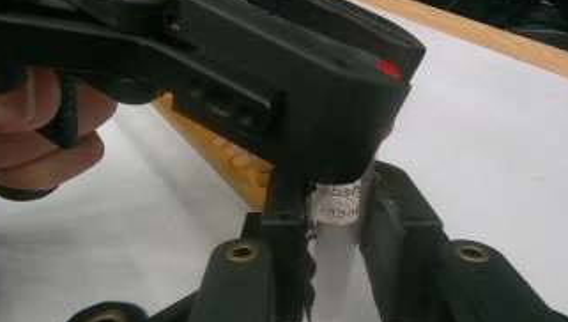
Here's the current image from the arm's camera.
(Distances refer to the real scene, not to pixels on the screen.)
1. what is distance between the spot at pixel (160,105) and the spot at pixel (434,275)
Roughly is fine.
12 inches
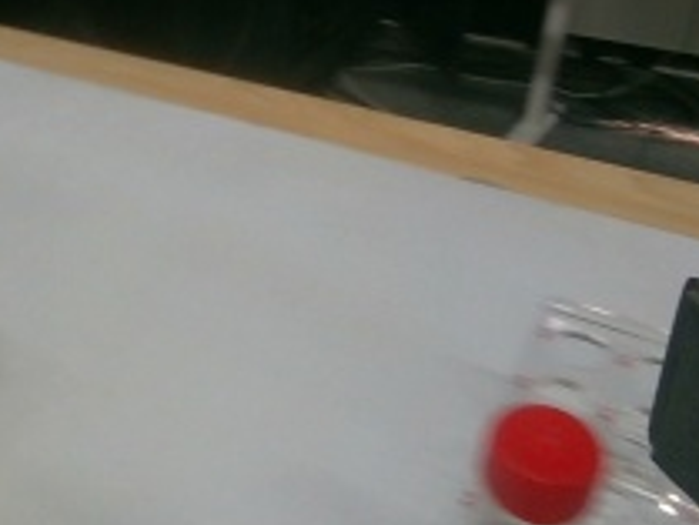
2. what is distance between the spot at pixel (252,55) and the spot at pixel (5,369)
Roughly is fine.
58 inches
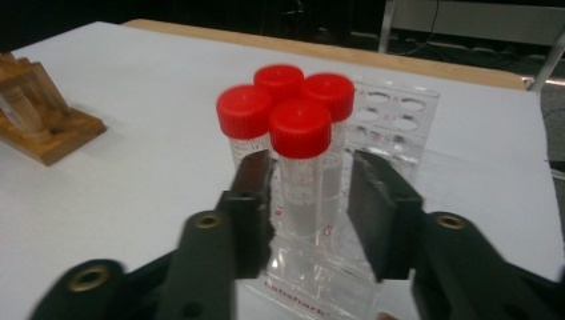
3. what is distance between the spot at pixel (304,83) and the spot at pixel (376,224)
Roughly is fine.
2 inches
